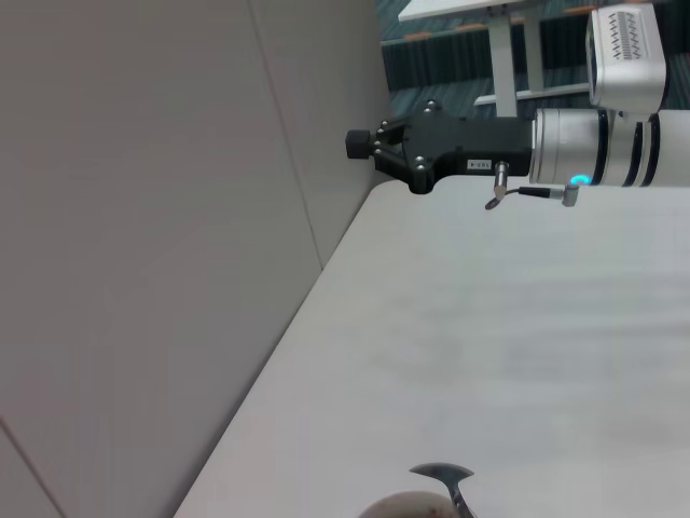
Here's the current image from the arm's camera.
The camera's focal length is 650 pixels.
Measured in 3D, the distance from point 165,372 to point 116,302 is 7.6 cm.
When point 618,427 and point 355,201 are compared by distance to the camera, the closer is point 618,427.
In this image, the depth of point 160,59 is roughly 51.1 cm.
Between point 438,348 and point 116,302, the one lying at greater depth is point 438,348.
